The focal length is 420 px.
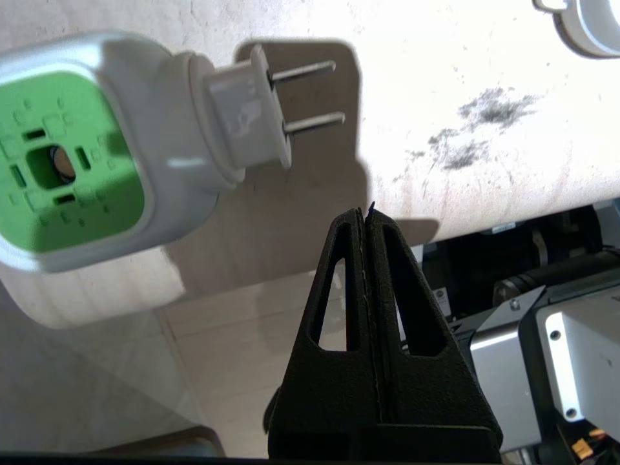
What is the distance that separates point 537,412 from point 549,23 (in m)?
0.410

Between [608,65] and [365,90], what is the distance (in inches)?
3.98

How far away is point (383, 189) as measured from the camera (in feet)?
0.595

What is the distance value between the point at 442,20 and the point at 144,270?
0.162 m

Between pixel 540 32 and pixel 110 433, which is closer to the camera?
pixel 540 32

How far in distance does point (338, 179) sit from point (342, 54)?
5.0cm

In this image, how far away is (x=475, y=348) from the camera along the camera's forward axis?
1.360ft

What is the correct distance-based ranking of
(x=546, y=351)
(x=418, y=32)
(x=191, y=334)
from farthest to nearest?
(x=191, y=334)
(x=546, y=351)
(x=418, y=32)

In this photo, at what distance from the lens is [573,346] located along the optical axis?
0.406 metres

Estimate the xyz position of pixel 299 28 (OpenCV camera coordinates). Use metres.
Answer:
(-0.004, -0.078, 0.162)

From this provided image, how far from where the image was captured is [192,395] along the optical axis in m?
1.119

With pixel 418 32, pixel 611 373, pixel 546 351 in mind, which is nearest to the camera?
pixel 418 32

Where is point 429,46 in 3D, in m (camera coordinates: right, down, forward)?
(0.047, -0.073, 0.165)

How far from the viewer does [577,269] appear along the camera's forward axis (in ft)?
1.606

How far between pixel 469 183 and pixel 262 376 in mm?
1055

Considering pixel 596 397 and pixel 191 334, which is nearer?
pixel 596 397

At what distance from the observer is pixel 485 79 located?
0.169m

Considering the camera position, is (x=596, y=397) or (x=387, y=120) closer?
(x=387, y=120)

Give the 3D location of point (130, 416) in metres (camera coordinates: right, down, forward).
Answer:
(-0.478, 0.493, 1.130)

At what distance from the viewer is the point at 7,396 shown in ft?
3.676

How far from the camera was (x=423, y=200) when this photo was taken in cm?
18.3

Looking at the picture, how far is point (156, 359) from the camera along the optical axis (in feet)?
3.640
